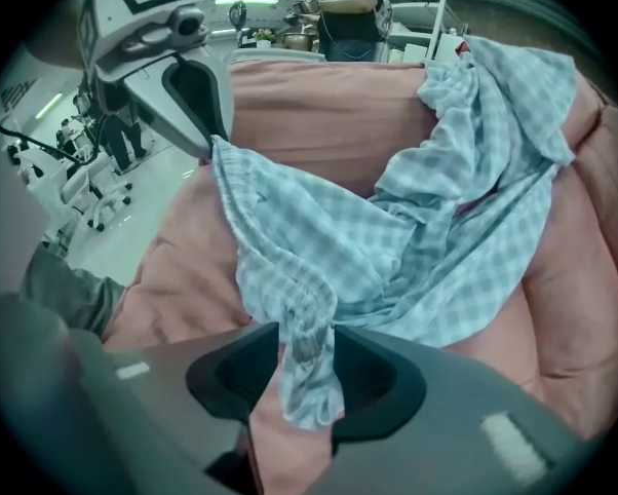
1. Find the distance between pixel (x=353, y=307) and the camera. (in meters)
Maybe 0.148 m.
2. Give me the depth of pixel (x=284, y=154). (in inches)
6.8 in.
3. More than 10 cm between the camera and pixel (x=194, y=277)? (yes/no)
yes
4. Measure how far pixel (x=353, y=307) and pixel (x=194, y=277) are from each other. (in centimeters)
It's about 19.3 cm.
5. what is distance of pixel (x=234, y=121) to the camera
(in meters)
It's roughly 0.155 m from the lens.
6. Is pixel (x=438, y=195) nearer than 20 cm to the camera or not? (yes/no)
yes
